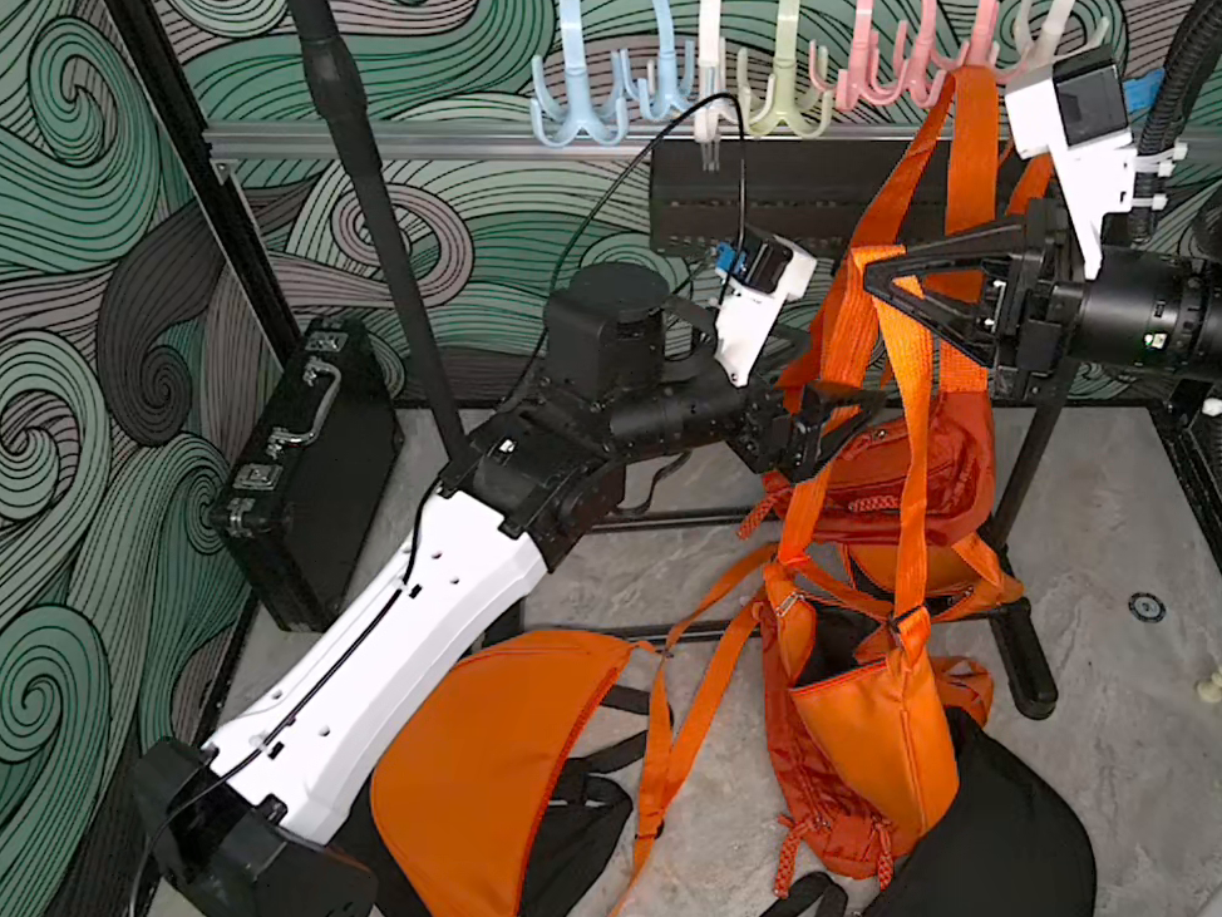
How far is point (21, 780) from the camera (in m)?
0.755
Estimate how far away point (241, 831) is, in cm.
40.6
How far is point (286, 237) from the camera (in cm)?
109.2
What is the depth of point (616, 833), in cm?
86.2
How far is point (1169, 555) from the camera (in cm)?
109.5
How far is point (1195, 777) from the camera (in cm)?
91.9
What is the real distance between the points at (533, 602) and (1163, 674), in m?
0.698
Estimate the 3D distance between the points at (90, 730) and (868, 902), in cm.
72.6
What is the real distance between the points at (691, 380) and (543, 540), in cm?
14.6
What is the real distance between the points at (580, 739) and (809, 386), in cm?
52.4
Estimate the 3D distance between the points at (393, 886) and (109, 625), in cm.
37.1
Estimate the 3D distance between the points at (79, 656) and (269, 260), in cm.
51.0
